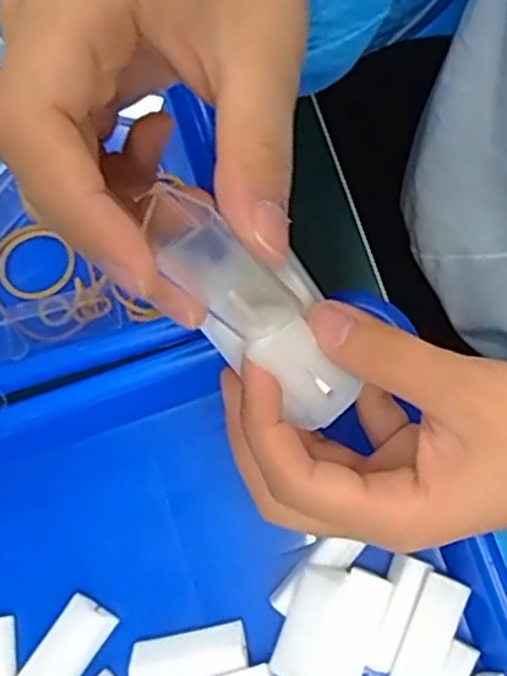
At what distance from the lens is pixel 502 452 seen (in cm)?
22.6

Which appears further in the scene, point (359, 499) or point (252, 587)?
point (252, 587)

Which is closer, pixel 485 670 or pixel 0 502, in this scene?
pixel 485 670

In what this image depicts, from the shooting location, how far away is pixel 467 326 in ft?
1.346

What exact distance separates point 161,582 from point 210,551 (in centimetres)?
2.4

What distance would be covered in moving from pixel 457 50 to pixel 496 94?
2.6 cm

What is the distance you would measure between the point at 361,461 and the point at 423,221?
0.585 feet

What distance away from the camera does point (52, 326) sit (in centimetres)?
34.8

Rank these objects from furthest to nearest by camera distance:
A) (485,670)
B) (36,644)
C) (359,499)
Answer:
(36,644) > (485,670) > (359,499)

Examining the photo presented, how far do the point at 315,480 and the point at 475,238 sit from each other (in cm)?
21.7

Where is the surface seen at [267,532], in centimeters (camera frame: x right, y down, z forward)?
(0.7, 8.3, 31.8)

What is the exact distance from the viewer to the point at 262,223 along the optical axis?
0.592 feet

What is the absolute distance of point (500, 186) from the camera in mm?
362

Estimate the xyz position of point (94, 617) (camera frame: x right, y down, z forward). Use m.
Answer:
(-0.064, 0.116, 0.316)

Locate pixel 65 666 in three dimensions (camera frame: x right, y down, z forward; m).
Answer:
(-0.076, 0.135, 0.313)

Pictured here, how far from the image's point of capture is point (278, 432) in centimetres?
22.2

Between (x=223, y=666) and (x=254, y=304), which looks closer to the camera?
(x=254, y=304)

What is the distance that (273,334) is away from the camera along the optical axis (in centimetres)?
21.7

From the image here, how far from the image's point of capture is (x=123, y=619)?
319 millimetres

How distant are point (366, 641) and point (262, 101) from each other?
211mm

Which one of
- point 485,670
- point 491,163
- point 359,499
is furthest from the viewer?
point 491,163

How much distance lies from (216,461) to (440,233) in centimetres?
17.6

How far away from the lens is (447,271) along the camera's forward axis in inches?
15.87
